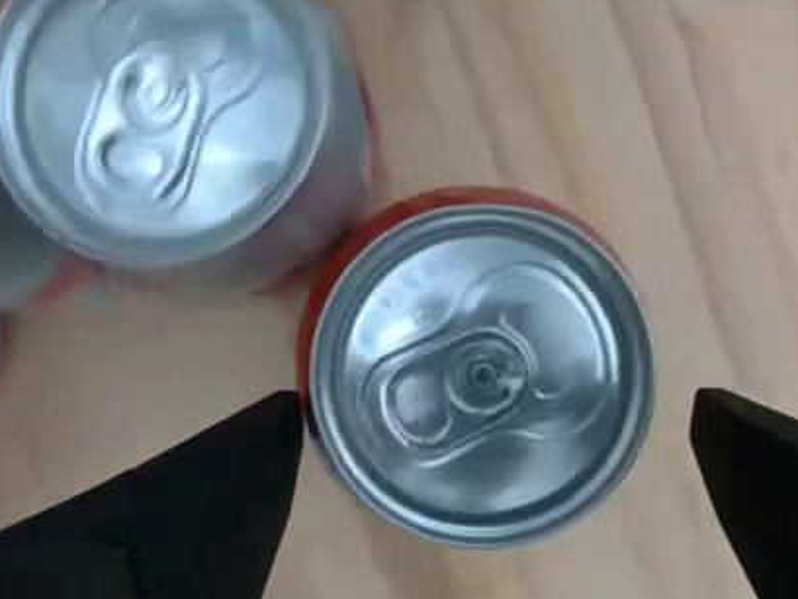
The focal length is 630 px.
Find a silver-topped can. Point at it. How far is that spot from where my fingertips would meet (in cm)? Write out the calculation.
Where the fingertips would meet: at (504, 409), depth ≈ 10.9 cm
Silver-topped can: at (478, 355), depth ≈ 10.1 cm
Forward = object depth - fingertip depth = 10.1 - 10.9 = -0.8 cm
Right of the fingertips ≈ -0.5 cm
Down from the fingertips ≈ -1.0 cm
Total distance = √(forward² + right² + down²) = √((-0.8)² + (-0.5)² + (-1.0)²) = 1.4 cm
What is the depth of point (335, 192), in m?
0.113
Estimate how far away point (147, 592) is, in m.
0.062
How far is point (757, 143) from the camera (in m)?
0.222
